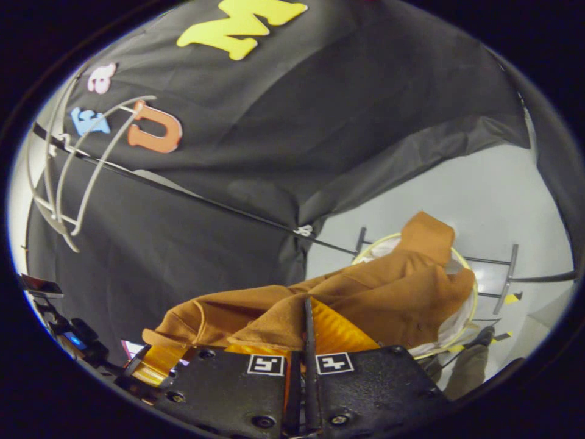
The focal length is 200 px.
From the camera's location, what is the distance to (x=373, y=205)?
1202 millimetres

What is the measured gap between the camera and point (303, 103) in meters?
0.62

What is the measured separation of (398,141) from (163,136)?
111.4 cm

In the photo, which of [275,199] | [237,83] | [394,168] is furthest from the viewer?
[275,199]

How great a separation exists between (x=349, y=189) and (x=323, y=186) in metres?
0.18

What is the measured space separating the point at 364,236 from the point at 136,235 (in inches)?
53.14

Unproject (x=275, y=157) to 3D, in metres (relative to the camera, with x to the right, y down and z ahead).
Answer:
(-0.082, -0.339, 0.899)

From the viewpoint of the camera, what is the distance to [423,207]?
2.888ft

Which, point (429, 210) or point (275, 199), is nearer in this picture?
point (429, 210)

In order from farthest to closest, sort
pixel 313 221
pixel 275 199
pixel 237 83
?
pixel 313 221
pixel 275 199
pixel 237 83

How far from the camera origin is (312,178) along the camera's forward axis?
1081mm

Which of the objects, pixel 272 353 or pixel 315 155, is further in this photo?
pixel 315 155

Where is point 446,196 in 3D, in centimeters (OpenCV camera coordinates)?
(78.5, -14.3, 76.2)

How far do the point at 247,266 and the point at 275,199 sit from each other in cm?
52.6

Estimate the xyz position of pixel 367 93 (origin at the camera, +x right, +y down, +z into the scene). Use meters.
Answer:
(0.282, -0.550, 0.558)

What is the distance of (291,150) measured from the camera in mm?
863

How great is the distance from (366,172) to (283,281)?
1.03m

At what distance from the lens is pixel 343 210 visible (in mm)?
1378

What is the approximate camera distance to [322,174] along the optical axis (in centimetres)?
105.3

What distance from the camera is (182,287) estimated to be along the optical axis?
3.216 feet

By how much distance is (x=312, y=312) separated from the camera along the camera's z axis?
0.12m

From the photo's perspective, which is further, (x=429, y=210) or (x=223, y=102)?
(x=429, y=210)

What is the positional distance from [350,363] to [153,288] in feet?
4.14
